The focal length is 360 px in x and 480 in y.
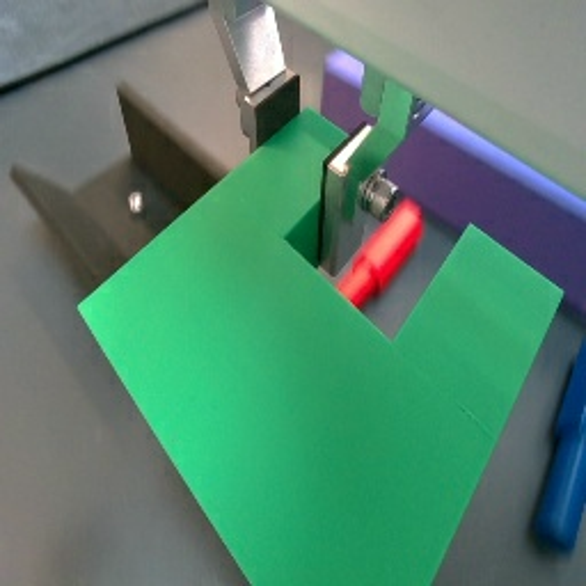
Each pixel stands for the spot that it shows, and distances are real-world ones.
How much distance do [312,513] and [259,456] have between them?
0.055ft

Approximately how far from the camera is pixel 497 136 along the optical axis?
64 mm

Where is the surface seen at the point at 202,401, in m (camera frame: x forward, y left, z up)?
(0.098, 0.023, -0.023)

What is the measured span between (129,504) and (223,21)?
6.33 inches

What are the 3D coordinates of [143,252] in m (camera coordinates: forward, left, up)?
(0.121, 0.049, 0.010)

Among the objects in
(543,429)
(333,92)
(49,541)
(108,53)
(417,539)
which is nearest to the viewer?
(417,539)

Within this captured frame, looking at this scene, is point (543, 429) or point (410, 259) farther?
point (410, 259)

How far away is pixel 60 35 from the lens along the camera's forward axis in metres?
0.350

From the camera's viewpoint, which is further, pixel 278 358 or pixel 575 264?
pixel 575 264

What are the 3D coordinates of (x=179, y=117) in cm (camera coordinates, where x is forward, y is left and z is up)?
(32.5, 9.8, 12.0)

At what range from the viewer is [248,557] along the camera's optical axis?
8.2cm

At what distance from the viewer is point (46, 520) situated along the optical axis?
0.162 m

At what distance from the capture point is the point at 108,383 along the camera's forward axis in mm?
197

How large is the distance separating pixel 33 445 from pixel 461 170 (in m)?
0.281

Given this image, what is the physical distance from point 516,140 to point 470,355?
0.180 feet

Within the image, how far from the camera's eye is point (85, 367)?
20.0cm

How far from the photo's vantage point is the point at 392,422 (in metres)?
0.095

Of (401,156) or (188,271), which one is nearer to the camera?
(188,271)

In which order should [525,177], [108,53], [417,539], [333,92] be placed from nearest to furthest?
[417,539] → [525,177] → [333,92] → [108,53]

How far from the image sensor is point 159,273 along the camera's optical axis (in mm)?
117

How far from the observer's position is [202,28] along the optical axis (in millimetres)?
416

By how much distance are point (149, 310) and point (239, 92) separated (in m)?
0.071

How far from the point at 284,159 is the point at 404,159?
0.518 ft
